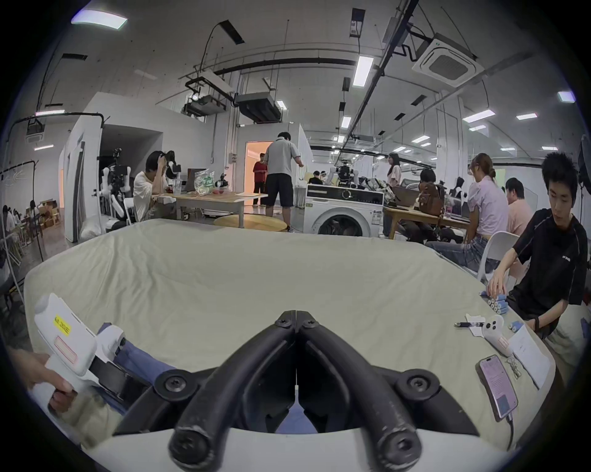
Ranking the surface at [328, 348] and the surface at [412, 296] by distance from the camera, which comes out farther?
It would be the surface at [412, 296].
Ranking the surface at [321, 189] and the surface at [382, 345] by distance from the camera, which comes out farther?
It would be the surface at [321, 189].
Ranking the surface at [253, 326] and the surface at [188, 116] by distance from the camera, which comes out farther?
It would be the surface at [188, 116].
In this image, is the surface at [431, 259] over 0.5 m away from the camera? Reply YES or NO.
YES.
Give me the direct distance from the surface at [321, 189] to the surface at [188, 116].
They're about 5.702 m apart.
Can you estimate how far the surface at [328, 348] is from the surface at [412, 296]?
About 0.483 m.
